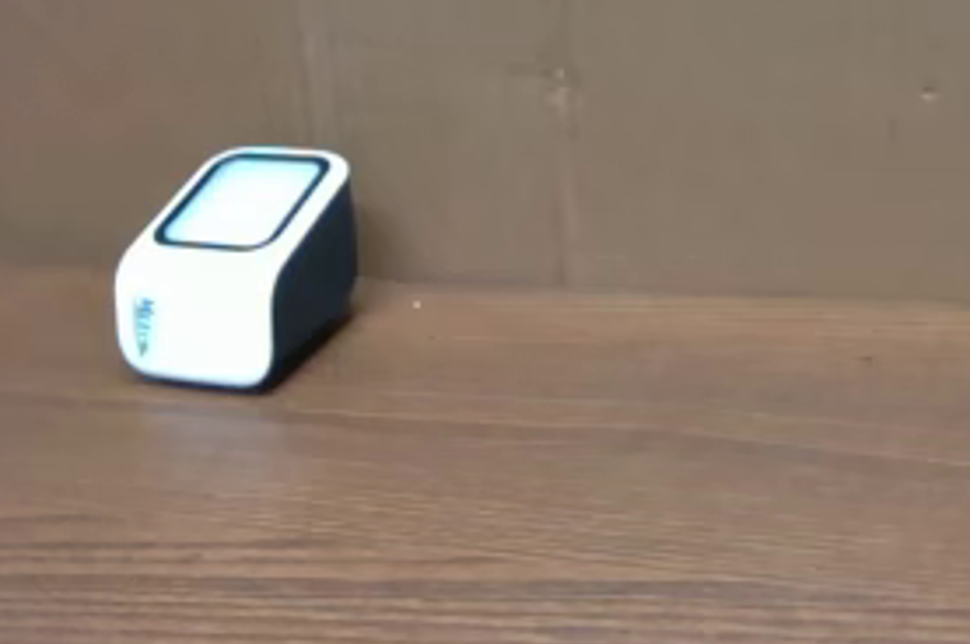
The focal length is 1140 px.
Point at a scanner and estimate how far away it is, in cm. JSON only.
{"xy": [232, 271], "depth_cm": 54.3}
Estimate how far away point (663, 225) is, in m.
0.636
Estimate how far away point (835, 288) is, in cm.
62.8
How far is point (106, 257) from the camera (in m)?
0.738
